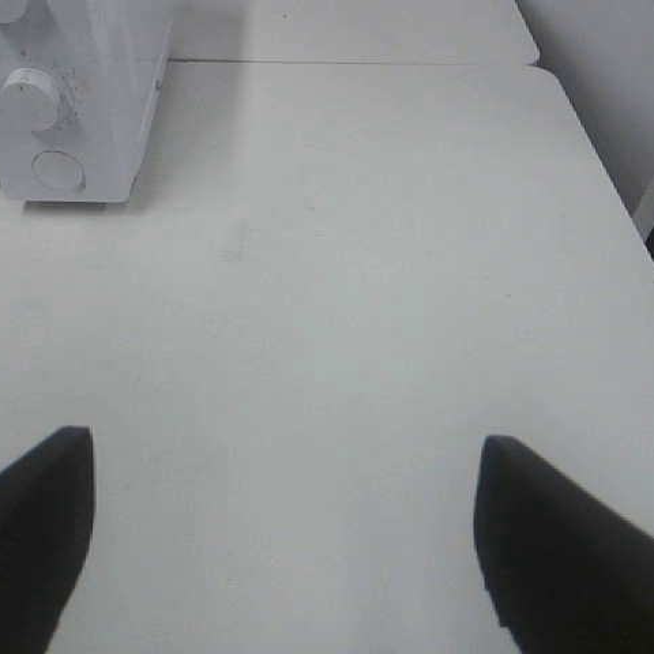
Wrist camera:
end effector tip to the dials @ (33,98) distance (millimeters): 393
